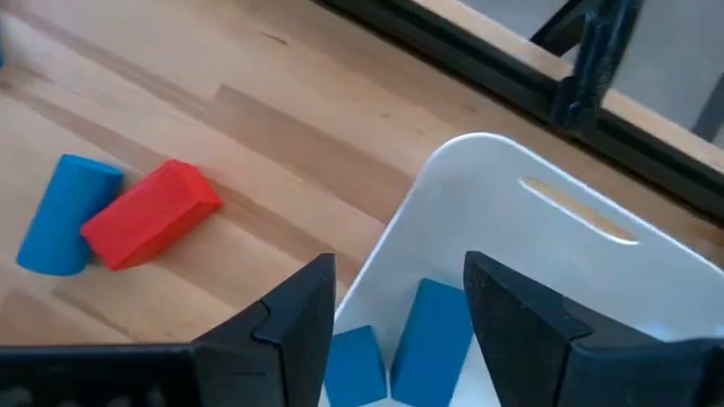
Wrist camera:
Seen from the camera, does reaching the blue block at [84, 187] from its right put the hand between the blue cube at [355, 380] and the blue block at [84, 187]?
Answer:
yes
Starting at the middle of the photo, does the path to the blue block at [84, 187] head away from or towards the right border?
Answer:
away from
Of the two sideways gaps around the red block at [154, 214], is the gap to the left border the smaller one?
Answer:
yes
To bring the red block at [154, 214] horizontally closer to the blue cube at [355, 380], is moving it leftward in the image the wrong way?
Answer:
yes
